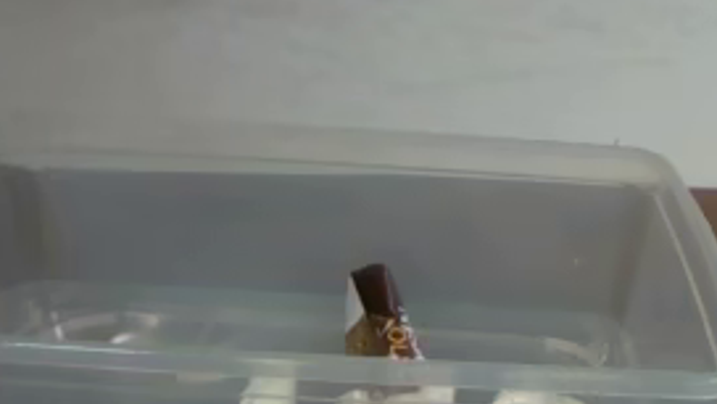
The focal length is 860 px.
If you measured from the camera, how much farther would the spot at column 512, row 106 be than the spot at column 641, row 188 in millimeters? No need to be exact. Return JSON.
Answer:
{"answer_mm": 214}
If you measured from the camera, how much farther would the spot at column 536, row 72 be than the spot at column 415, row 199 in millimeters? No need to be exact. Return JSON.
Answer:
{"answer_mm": 170}
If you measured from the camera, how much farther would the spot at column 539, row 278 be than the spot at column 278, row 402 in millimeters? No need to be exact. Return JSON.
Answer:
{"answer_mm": 172}
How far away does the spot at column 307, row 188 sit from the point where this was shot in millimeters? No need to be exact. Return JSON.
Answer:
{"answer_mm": 427}
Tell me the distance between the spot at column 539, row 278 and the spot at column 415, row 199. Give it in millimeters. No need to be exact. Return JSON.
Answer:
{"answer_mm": 75}
